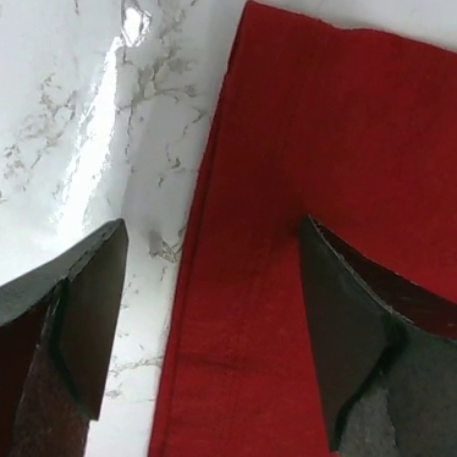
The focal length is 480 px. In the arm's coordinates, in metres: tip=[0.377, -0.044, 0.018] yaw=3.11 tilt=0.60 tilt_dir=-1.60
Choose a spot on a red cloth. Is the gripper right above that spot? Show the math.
Red cloth: pixel (450, 163)
Spot straight below the gripper: (209, 224)
Offset right in the image: about 0.072 m
Offset up in the image: about 0.021 m
Image right, in the arm's axes = (cos(yaw), sin(yaw)) = (cos(3.11), sin(3.11)) = (-1.000, 0.032)
Image up, in the arm's axes = (-sin(yaw), cos(yaw)) = (-0.032, -1.000)
Move = offset right * image right + offset up * image up = 0.072 * (-1.000, 0.032) + 0.021 * (-0.032, -1.000) = (-0.073, -0.019) m
New position = tip + move = (0.377, -0.044) + (-0.073, -0.019) = (0.304, -0.063) m
Length of the move = sqrt((-0.073)^2 + (-0.019)^2) = 0.075 m
Lined up (within 0.02 m)? 0.075 >= 0.02, so no
